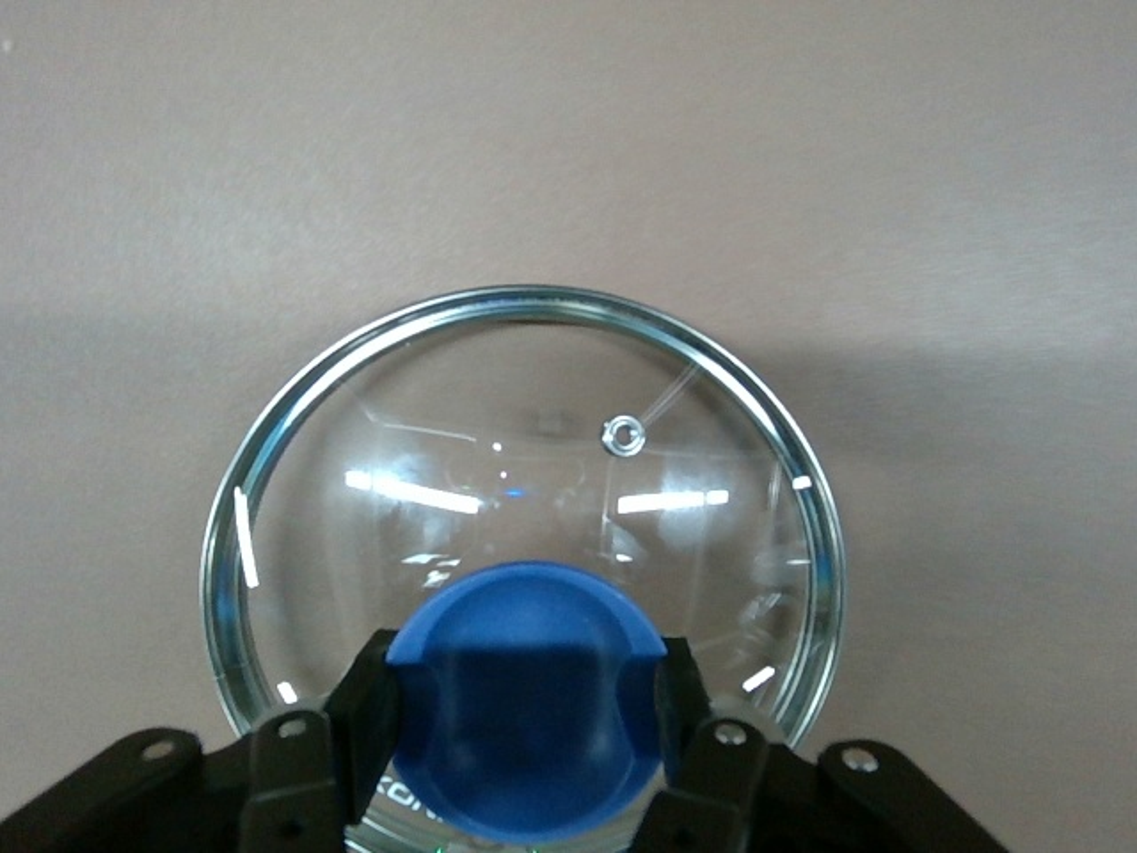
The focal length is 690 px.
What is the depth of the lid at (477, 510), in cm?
18.1
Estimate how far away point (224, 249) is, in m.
0.19
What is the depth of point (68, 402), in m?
0.20
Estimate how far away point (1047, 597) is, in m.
0.20
